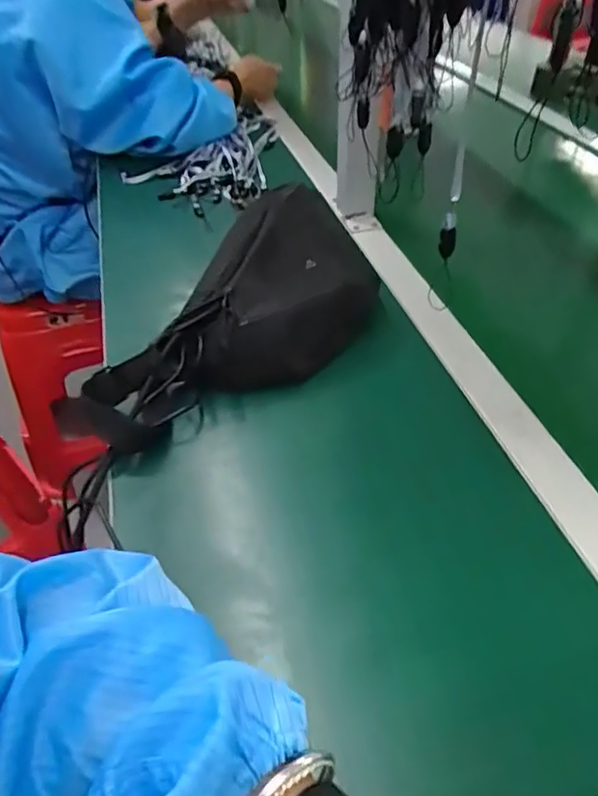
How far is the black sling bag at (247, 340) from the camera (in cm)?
51.5
